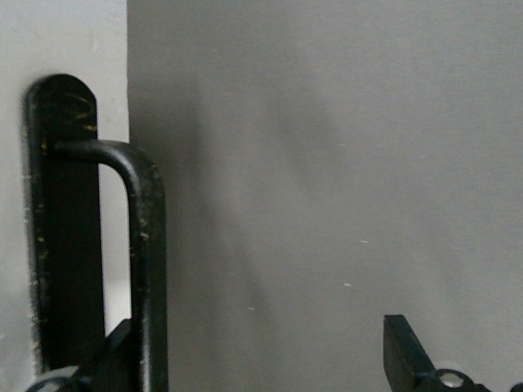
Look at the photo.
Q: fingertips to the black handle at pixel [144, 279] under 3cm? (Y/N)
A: N.
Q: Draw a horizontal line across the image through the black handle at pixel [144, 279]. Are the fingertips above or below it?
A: Below.
